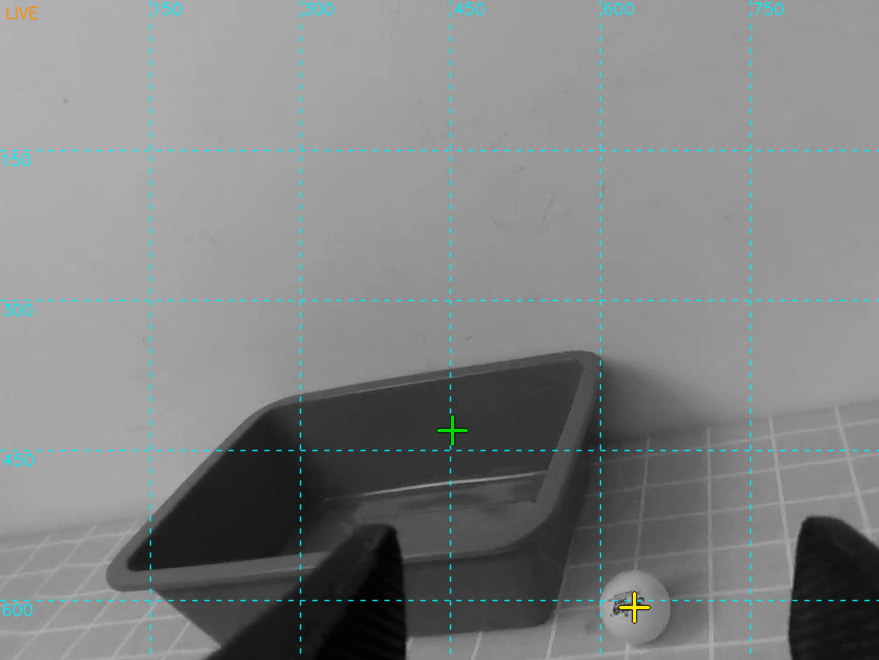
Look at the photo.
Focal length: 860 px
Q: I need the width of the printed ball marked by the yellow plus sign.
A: ~40 millimetres
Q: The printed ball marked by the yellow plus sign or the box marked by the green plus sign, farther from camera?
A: the box
